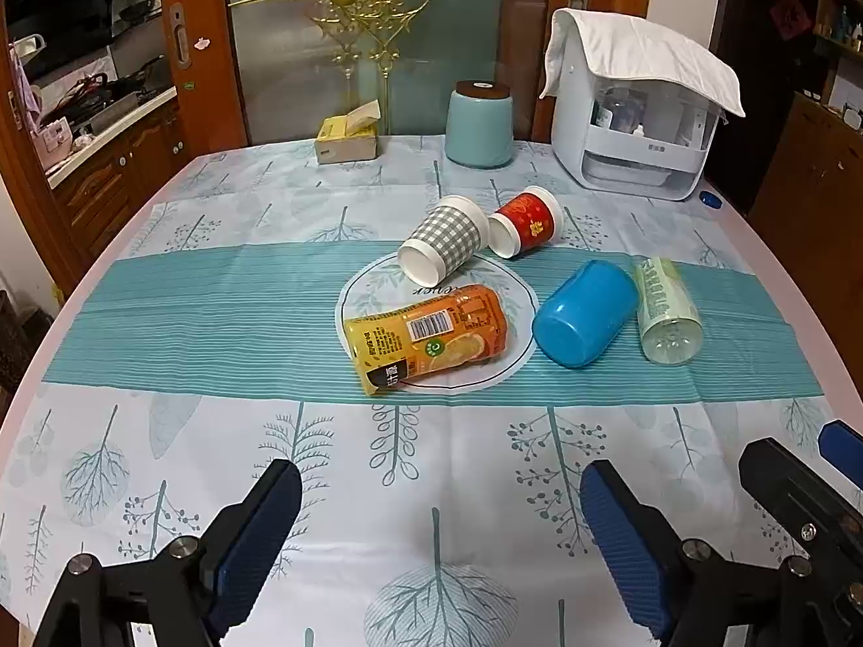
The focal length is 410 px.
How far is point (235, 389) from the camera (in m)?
0.336
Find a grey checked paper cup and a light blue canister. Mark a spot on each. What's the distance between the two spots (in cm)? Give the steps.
Grey checked paper cup: pixel (452, 231), depth ≈ 39.4 cm
Light blue canister: pixel (481, 106), depth ≈ 53.2 cm
Offset in the image plane ≈ 26.3 cm
Depth offset = 53.2 - 39.4 = 13.8 cm
Distance = √(offset in the image plane² + depth offset²) = √(26.3² + 13.8²) = 29.7 cm
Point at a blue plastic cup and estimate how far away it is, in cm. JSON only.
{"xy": [579, 320], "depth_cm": 32.7}
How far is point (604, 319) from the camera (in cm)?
33.7
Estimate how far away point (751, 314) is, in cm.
42.7
